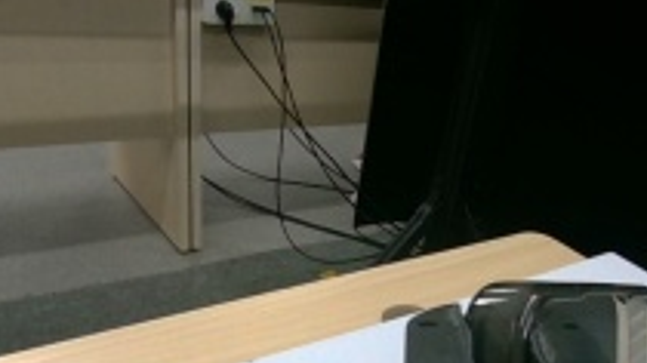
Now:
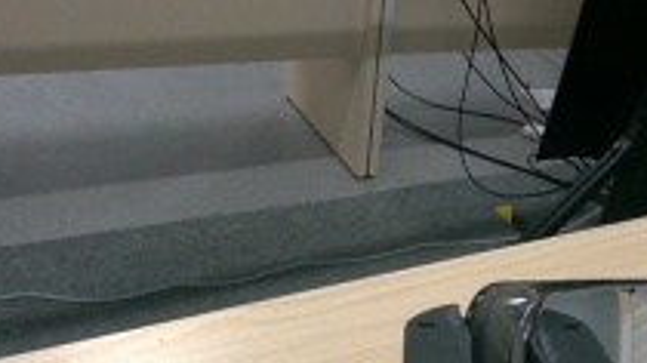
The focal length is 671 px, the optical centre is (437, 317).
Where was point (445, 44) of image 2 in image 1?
[254, 123]
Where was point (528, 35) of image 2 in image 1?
[331, 112]
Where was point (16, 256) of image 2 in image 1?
out of view
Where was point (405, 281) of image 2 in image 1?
[60, 349]
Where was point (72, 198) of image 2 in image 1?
out of view
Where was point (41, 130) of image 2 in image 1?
out of view
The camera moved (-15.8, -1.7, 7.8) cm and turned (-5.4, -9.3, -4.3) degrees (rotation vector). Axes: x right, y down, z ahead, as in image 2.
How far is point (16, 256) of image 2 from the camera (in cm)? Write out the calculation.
Same point in image 1: out of view, so can't triangulate
Estimated depth ~ 138.5 cm
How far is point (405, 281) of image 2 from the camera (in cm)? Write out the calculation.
Same point in image 1: (60, 349)
Lens distortion: small
With the camera's turn undone = (60, 349) rotated by (5.4, 9.3, 4.3) degrees = (193, 263)
Parallax in x = 193 - 405 = -212 px
Pixels from centre = 193 - 437 = -244 px
Depth = (focal length * move right - pixels from centre * move ahead) / parallax = (671 * (-15.8) - (-244) * 7.8) / (-212) = (-10601.8 - (-1903.2)) / (-212) = -8698.6 / (-212) = 41.0 cm
